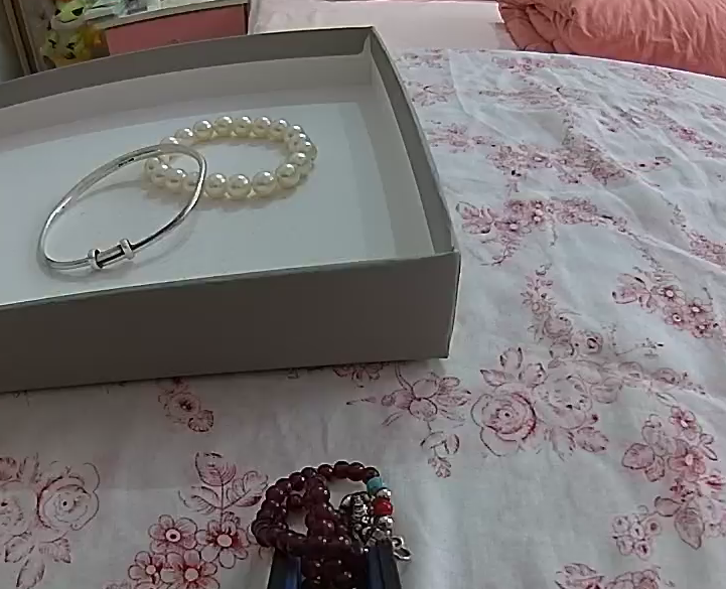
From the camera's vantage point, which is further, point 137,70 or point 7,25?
point 7,25

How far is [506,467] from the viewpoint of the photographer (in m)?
0.141

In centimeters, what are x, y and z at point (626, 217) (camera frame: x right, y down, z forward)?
(10.2, -3.3, 22.6)

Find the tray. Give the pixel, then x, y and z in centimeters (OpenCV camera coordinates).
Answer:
(94, 352), at (-7.0, 1.3, 15.1)

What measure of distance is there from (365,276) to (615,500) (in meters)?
0.080

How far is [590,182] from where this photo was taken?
246 millimetres

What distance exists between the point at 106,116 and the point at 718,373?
0.993 feet

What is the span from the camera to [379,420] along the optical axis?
0.153 m

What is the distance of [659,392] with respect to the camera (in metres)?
0.159

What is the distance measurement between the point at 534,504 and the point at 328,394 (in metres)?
0.059

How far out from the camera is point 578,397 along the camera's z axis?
0.517 feet

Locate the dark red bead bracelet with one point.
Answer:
(325, 524)

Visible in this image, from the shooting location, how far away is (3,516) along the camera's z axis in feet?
0.427

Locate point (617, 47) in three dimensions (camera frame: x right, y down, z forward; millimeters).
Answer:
(436, -444, 959)

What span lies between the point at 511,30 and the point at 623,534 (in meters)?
1.433

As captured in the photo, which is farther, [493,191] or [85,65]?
[85,65]

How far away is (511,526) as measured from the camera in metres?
0.129

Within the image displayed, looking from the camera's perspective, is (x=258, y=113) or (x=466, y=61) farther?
(x=466, y=61)

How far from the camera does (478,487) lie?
137mm
